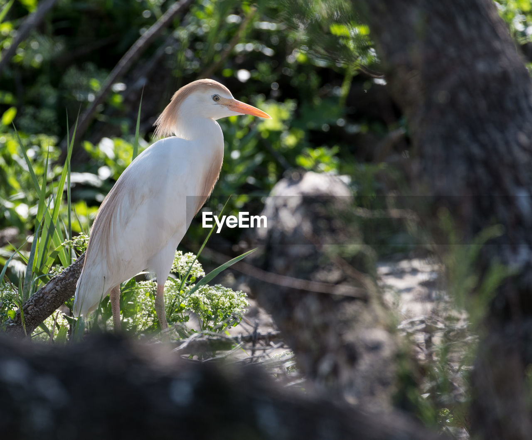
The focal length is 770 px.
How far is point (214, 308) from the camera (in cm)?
115.0
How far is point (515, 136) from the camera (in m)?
0.780
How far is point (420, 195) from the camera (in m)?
0.768
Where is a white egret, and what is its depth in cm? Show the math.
Pixel: (157, 198)
Endpoints: (87, 313), (222, 85)
Apparent span = sqrt((222 - 87)**2 + (313 - 85)**2) = 265 px
Physical span ~ 41.0 cm
Distance from the camera = focal length * physical span / apparent span = 770 * 41.0 / 265 = 119.1 cm
